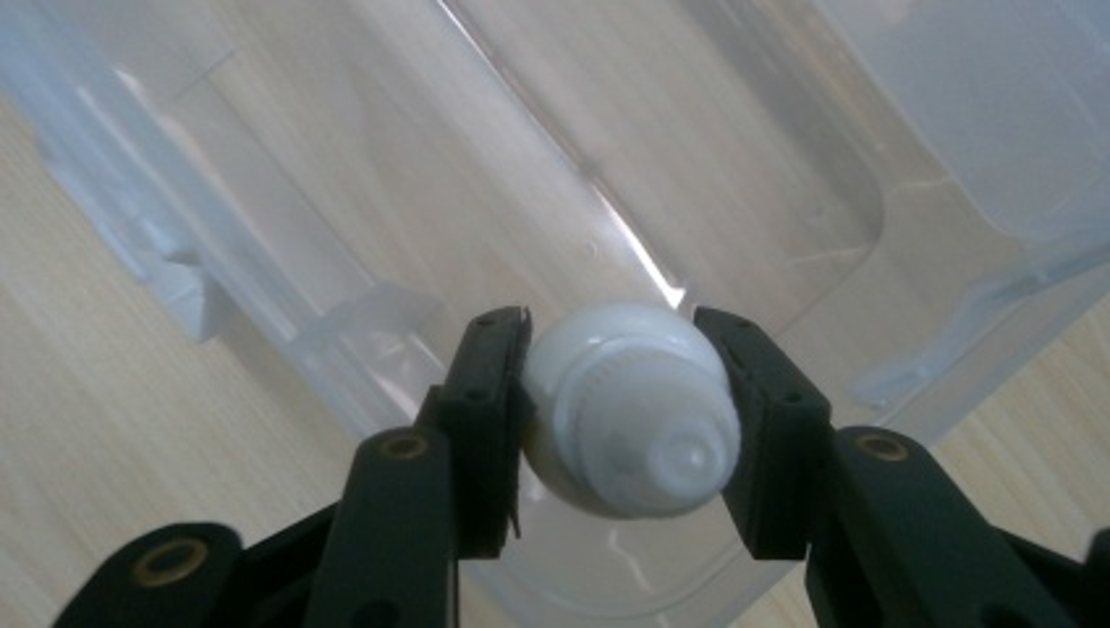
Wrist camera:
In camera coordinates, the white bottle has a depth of 2.9 inches.
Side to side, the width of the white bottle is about 1.1 inches.
